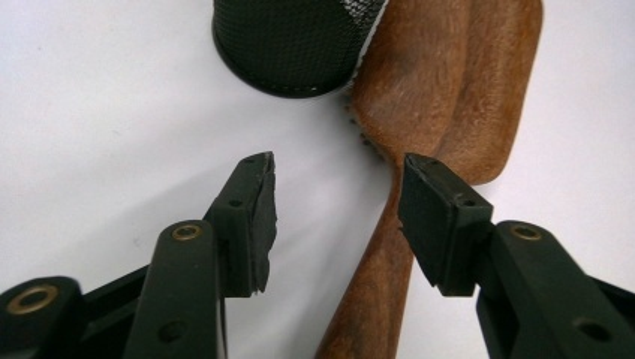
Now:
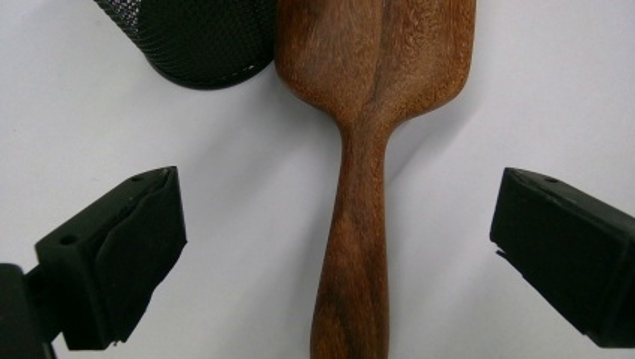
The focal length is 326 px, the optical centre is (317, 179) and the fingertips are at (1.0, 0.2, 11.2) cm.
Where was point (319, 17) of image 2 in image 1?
[408, 73]
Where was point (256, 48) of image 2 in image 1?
[327, 75]
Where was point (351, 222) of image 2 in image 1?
[386, 260]
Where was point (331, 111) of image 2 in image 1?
[394, 155]
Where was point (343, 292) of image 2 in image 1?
[364, 327]
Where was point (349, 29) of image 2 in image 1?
[430, 93]
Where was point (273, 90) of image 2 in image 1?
[326, 116]
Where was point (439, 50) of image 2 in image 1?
[493, 139]
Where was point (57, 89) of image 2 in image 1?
[106, 28]
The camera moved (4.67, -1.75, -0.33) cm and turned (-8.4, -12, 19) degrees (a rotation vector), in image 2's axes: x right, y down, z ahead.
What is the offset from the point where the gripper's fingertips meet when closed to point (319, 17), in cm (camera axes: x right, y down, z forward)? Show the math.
In image 1: (408, 73)
Lens distortion: small
Without the rotation = (408, 73) rotated by (8.4, 12, -19) degrees = (440, -33)
Disparity in x = 440 − 319 = 121 px
Pixels from centre = 440 − 317 = 123 px
Depth = (focal length × move right − pixels from centre × move ahead) / disparity = (326 × 4.67 − 123 × (-0.33)) / 121 = (1522.42 − (-40.59)) / 121 = 1563.01 / 121 = 12.9 cm
Right of the camera = (x − centre x) × depth / focal length = (319 − 317) × 12.9 / 326 = 0.1 cm
Down from the camera = (y − centre y) × depth / focal length = (17 − 179) × 12.9 / 326 = -6.4 cm
Offset = (right, down, depth) − fingertips = (0.1, -6.4, 12.9) − (1.0, 0.2, 11.2) = (-0.9, -6.6, 1.7) cm
Between the fingers? no
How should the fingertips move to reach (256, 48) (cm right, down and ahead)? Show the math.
In image 1: (327, 75)
Lens distortion: small
Without the rotation = (327, 75) rotated by (8.4, 12, -19) degrees = (352, 9)
Disparity in x = 352 − 256 = 96 px
Pixels from centre = 352 − 317 = 35 px
Depth = (focal length × move right − pixels from centre × move ahead) / disparity = (326 × 4.67 − 35 × (-0.33)) / 96 = (1522.42 − (-11.55)) / 96 = 1533.97 / 96 = 16.0 cm
Right of the camera = (x − centre x) × depth / focal length = (256 − 317) × 16.0 / 326 = -3.0 cm
Down from the camera = (y − centre y) × depth / focal length = (48 − 179) × 16.0 / 326 = -6.4 cm
Offset = (right, down, depth) − fingertips = (-3.0, -6.4, 16.0) − (1.0, 0.2, 11.2) = (-4.0, -6.6, 4.8) cm
Between the fingers? no
